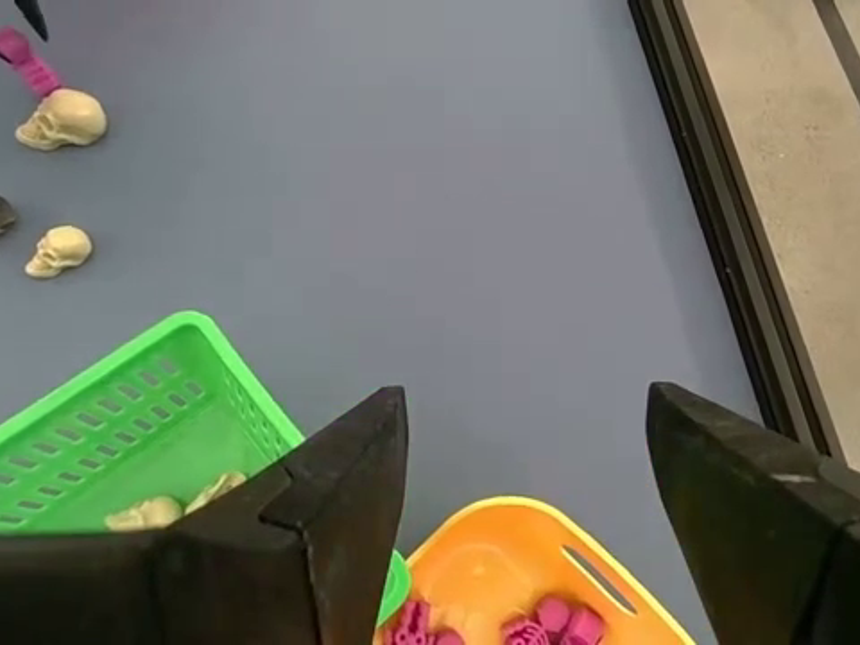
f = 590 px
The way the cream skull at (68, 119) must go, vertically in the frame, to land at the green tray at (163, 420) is down.
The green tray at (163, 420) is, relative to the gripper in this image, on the left.
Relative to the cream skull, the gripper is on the right.
